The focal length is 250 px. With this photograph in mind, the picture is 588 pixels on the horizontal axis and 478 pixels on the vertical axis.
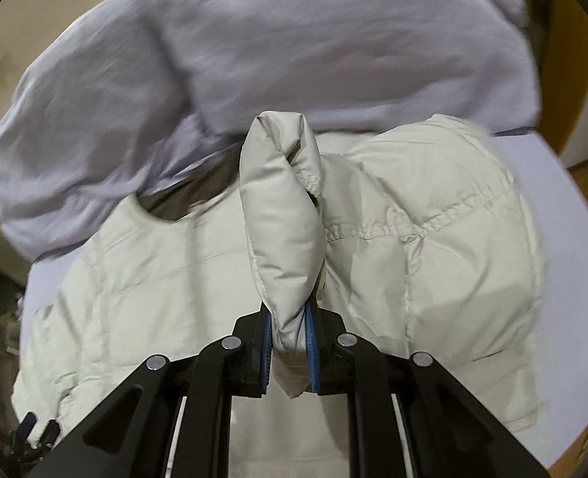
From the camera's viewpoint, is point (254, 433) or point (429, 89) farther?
point (429, 89)

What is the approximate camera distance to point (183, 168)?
33.5 centimetres

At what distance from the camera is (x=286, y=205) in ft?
0.292

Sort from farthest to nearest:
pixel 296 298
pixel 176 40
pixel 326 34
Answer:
pixel 176 40 → pixel 326 34 → pixel 296 298

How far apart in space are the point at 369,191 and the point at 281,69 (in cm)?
18.9

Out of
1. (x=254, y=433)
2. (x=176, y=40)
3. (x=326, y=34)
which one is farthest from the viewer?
(x=176, y=40)

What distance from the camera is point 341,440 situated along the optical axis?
0.116 m

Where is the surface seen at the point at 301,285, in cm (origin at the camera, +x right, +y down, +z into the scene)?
(0.3, 1.7, 8.9)

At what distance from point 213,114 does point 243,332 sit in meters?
0.314

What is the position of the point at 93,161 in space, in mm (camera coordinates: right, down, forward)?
(-314, -121, 279)

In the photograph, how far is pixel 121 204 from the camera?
316 mm

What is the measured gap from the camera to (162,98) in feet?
0.866

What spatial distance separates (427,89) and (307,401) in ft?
1.121

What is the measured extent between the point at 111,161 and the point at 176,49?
194mm

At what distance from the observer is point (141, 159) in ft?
1.018

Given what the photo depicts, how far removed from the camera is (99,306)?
242mm

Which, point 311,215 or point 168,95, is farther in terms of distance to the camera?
point 168,95

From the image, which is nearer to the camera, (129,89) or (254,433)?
(254,433)

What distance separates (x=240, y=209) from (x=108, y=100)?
0.827 ft

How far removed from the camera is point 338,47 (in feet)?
0.659

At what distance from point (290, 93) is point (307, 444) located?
333 mm

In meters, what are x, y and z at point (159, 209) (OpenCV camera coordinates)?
(-0.176, -0.038, 0.288)

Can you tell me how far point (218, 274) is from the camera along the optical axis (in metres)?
0.229
